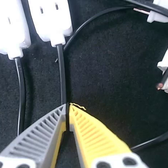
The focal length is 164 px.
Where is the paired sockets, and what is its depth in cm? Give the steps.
Position in the image: (52, 17)
Endpoints: (33, 24), (70, 17)
Size in pixels = √((70 − 33)² + (24 − 17)²) = 38 px
True size ≈ 2.8 cm
Distance = focal length × true size / size in pixels = 164 × 2.8 / 38 = 12.1 cm
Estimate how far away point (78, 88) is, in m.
0.137
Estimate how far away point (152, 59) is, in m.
0.136
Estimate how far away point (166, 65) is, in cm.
12.2
